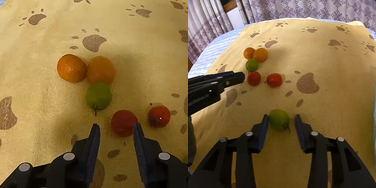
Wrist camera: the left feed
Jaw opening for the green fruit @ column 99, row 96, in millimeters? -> Maybe 29 mm.
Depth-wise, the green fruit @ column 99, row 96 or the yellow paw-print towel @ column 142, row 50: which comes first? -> It looks like the green fruit is nearer.
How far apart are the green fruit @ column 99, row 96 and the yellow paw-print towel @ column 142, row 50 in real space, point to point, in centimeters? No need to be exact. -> Around 12 cm.
